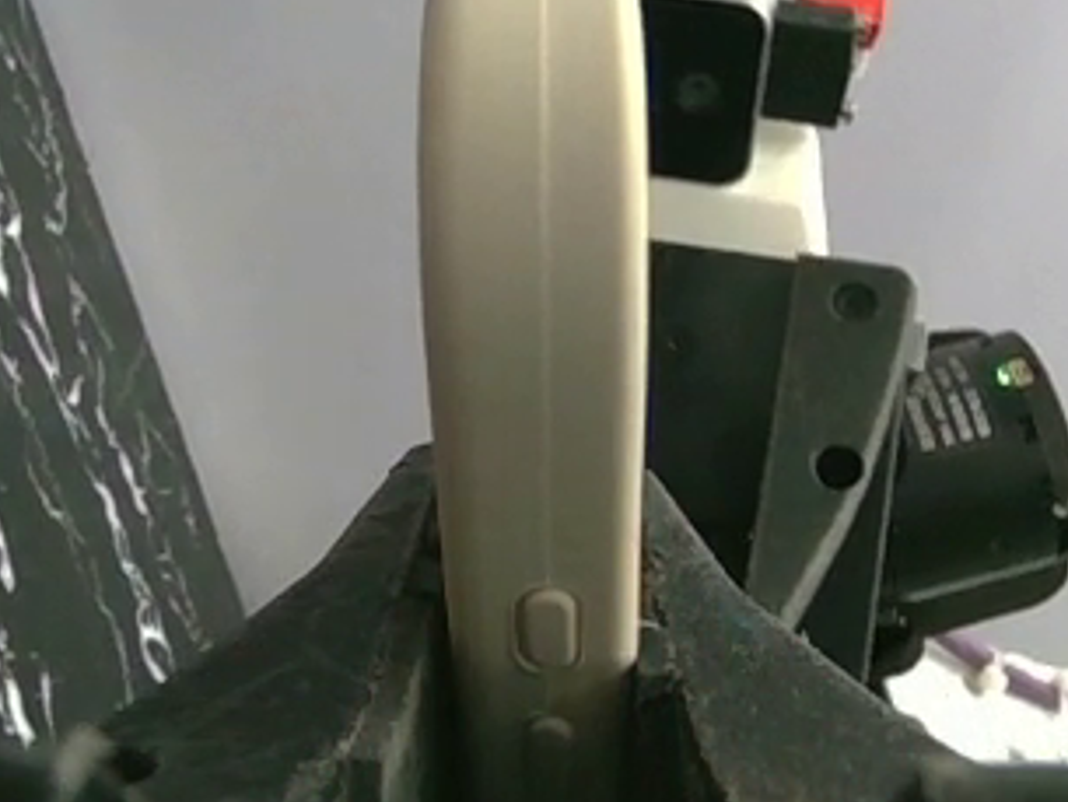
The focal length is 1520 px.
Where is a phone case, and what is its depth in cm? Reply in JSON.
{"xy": [526, 162], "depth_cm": 8.4}
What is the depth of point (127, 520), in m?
0.653
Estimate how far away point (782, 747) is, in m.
0.078
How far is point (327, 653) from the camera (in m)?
0.094
